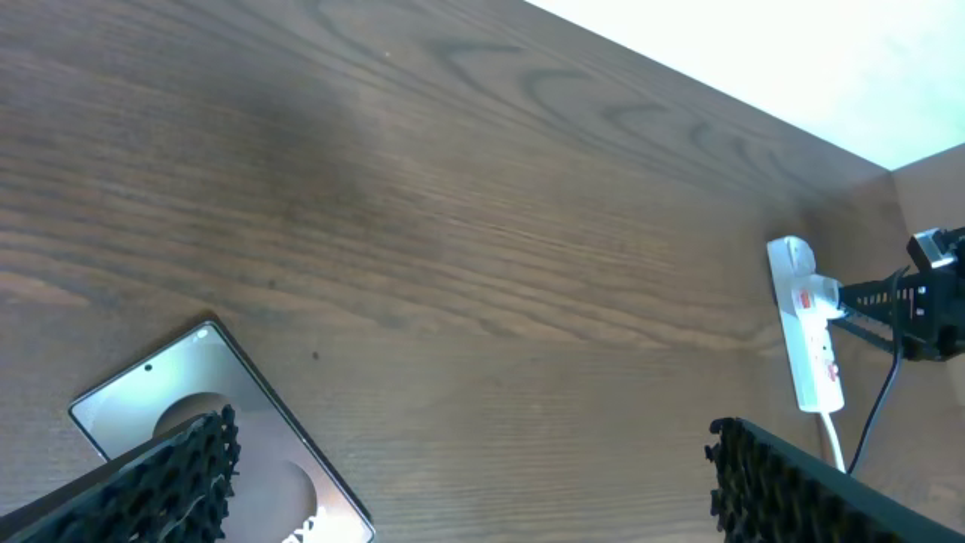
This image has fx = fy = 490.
So how far away from us is the phone in this picture?
Options: 0.17m | 0.28m
0.28m
How far do I shift left or right to line up with the phone?
Options: right 0.11m | left 0.11m
left 0.11m
